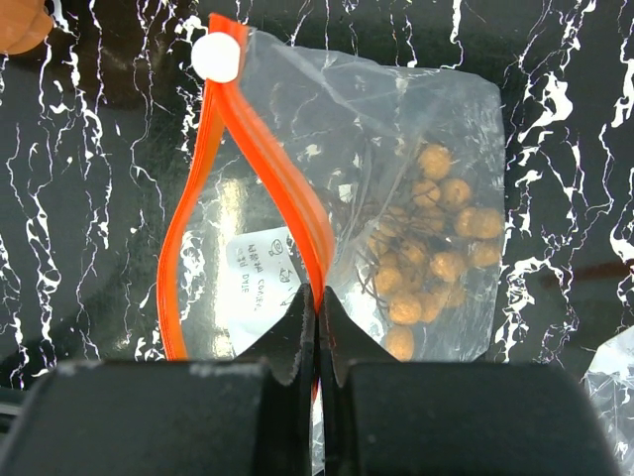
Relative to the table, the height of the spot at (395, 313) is 1.8 cm.
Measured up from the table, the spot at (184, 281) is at 0.0 cm.
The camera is 35.2 cm above the table.
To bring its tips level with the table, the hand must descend 21.0 cm.
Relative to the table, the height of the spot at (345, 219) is 1.6 cm.
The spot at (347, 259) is 1.8 cm above the table.
